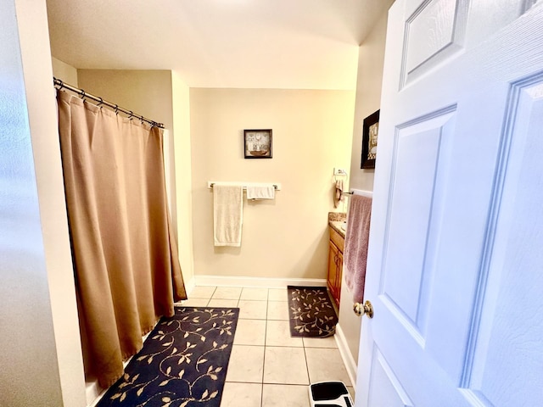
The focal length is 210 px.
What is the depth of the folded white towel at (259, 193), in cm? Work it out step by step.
Endpoints: (246, 192), (275, 192)
True span ~ 34.5 cm
Span in the image = 275 - 246 = 29 px
Distance = focal length * true span / span in the image = 210 * 34.5 / 29 = 249.8 cm
